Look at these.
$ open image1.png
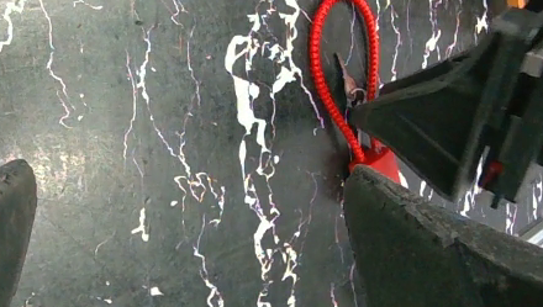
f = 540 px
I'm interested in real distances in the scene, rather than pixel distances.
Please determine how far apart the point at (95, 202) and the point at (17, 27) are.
8.0 centimetres
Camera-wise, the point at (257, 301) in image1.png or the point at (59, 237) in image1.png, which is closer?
The point at (59, 237) in image1.png
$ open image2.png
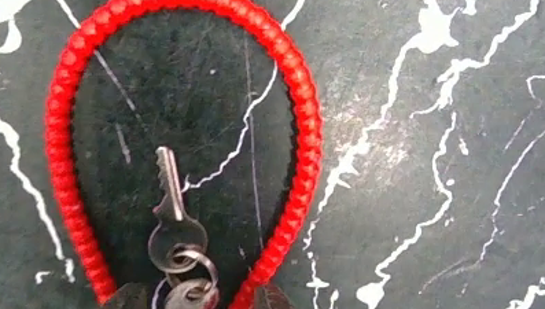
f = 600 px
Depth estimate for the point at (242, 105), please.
13.7 centimetres
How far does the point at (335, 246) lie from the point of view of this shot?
15.3 centimetres
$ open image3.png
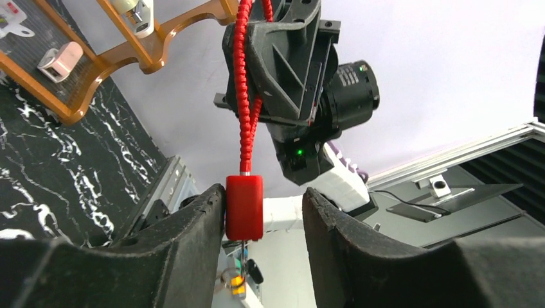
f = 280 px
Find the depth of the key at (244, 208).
13.2 centimetres
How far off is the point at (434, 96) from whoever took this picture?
70.5 centimetres
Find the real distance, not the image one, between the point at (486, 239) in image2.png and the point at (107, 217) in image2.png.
9.7 centimetres
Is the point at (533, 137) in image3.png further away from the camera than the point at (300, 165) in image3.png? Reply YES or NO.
YES
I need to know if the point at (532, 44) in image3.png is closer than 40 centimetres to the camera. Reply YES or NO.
NO
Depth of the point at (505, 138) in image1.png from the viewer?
26.1 centimetres
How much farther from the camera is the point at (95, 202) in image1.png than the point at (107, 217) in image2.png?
8.0 centimetres
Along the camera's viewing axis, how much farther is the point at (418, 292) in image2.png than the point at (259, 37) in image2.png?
3.2 centimetres
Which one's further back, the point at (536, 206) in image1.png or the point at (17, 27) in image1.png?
The point at (536, 206) in image1.png
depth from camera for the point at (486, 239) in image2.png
15.6 centimetres
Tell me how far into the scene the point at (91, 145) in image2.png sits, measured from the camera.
13.7 centimetres
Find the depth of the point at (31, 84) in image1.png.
19.6 centimetres
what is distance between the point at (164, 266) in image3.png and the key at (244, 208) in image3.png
7.2 centimetres
